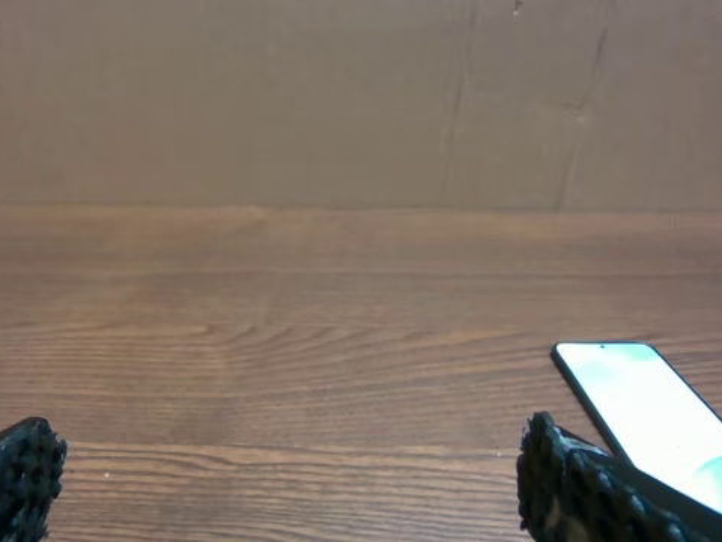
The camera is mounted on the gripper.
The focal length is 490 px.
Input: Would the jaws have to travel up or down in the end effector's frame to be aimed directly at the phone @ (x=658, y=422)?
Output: Down.
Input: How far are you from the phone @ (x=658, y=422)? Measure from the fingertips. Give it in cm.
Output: 31.2 centimetres.
